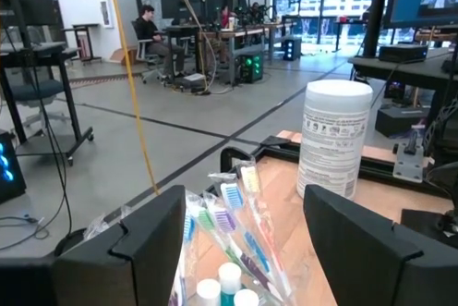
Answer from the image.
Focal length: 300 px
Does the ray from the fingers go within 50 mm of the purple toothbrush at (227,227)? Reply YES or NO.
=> NO.
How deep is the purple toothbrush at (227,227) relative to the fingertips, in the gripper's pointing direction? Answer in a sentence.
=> The remaining forward travel before the fingers are even with the purple toothbrush at (227,227) is 141 mm.
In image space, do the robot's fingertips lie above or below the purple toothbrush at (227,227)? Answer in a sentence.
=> In the 2D image, the robot's fingertips are above the purple toothbrush at (227,227).
